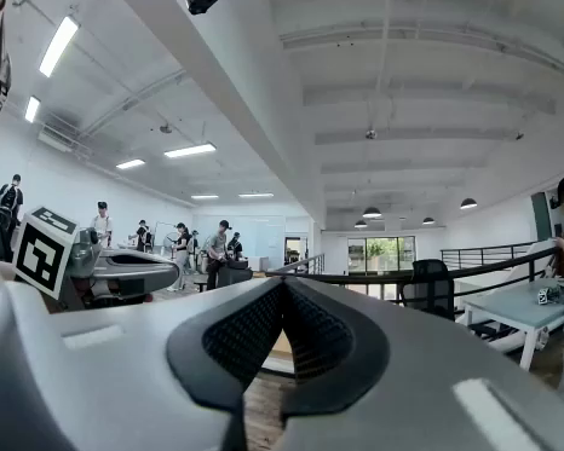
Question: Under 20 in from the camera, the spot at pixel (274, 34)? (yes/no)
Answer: No

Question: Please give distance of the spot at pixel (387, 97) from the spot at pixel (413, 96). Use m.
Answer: 0.437 m

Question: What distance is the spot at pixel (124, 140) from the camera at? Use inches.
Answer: 146.1 in

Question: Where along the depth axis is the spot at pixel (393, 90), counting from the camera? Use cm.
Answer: 211.9 cm

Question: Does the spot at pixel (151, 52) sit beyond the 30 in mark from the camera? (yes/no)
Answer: Yes

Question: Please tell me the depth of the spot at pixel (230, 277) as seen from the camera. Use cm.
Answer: 263.5 cm

